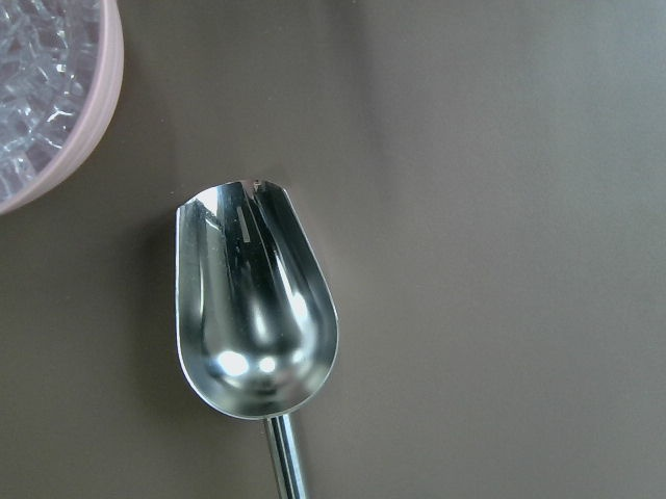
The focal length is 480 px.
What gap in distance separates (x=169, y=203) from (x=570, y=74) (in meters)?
0.29

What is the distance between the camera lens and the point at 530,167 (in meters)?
0.34

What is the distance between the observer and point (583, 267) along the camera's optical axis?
1.125 feet

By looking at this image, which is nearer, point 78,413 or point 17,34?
point 17,34

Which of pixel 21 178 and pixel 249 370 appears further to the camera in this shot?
pixel 249 370

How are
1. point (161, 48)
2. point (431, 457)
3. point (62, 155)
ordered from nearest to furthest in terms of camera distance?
point (62, 155)
point (161, 48)
point (431, 457)

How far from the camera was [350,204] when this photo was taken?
1.083 feet

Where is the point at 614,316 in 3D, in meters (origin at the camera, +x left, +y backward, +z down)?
(-0.202, -0.347, 0.050)

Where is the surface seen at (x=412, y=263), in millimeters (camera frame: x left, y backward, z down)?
(-55, -336, 11)

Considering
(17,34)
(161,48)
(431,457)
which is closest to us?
(17,34)

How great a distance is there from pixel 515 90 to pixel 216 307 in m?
0.25

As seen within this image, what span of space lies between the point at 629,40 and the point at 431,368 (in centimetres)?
26.7

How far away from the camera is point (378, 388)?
34.2cm

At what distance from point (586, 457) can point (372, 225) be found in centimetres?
23.6

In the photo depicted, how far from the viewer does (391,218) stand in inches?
13.08

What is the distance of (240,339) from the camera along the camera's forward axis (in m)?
0.31

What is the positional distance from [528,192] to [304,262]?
0.16 metres

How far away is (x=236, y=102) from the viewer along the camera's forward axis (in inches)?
12.61

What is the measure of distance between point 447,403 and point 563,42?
0.27 m

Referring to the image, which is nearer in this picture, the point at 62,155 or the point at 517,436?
the point at 62,155

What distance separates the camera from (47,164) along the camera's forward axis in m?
0.25

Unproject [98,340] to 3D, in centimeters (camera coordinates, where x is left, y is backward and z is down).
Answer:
(16.1, -32.7, 6.3)

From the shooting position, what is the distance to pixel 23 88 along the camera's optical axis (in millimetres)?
260
